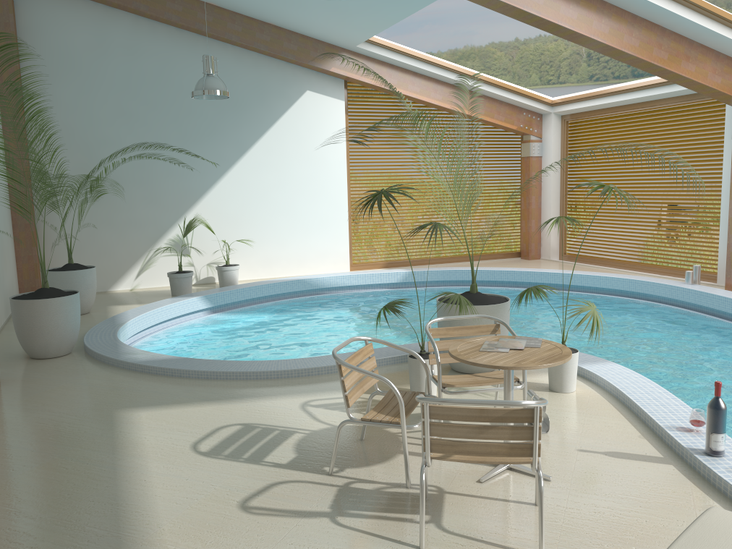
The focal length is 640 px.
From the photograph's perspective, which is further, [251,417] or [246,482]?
[251,417]

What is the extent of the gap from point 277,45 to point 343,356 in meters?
7.11

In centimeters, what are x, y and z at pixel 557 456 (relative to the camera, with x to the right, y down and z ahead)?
(118, 113, 396)

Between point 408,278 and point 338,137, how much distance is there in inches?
118

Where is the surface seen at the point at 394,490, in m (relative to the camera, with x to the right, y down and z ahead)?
(0.16, 1.21, 3.57)

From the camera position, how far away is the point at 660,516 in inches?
127

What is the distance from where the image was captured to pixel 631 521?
10.4ft

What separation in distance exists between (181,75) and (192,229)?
270 cm

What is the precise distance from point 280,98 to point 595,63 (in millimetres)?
10167

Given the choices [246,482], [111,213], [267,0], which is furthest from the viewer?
[111,213]

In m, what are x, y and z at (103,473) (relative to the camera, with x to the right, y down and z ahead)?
(-1.59, 1.21, 3.90)

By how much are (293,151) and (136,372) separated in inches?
263

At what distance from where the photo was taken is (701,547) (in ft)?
7.17

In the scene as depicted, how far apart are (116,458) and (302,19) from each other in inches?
331

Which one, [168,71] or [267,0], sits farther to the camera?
[168,71]

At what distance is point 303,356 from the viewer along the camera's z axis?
7.42 m

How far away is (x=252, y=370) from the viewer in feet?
18.8

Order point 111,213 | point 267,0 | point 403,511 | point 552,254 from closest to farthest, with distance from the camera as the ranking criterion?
point 403,511 → point 267,0 → point 111,213 → point 552,254

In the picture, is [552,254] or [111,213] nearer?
[111,213]

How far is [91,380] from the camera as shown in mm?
5819

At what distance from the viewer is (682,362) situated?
681 cm

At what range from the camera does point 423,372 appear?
5.04 meters

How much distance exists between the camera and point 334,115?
475 inches
